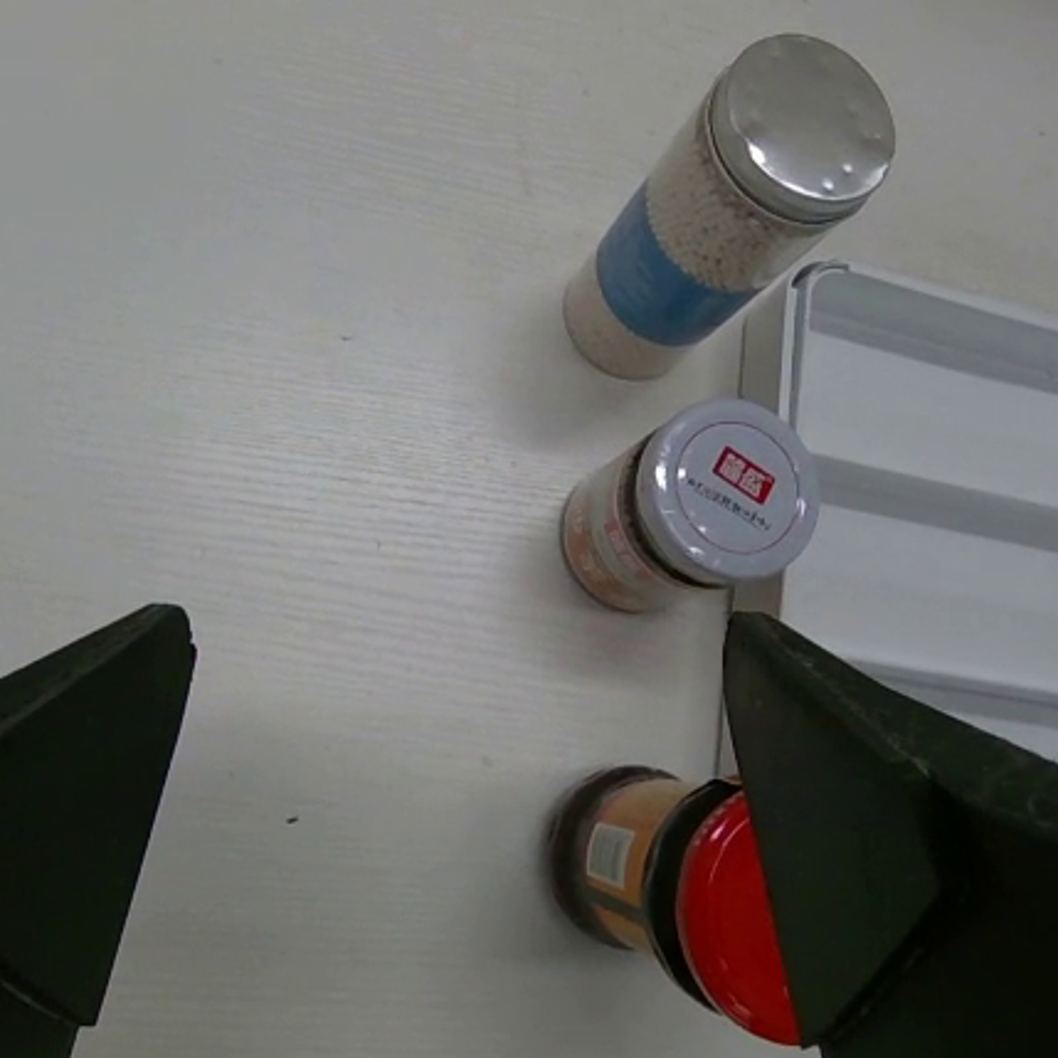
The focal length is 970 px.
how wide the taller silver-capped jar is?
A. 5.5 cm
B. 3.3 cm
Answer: A
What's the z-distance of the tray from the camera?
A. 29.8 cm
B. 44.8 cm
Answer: B
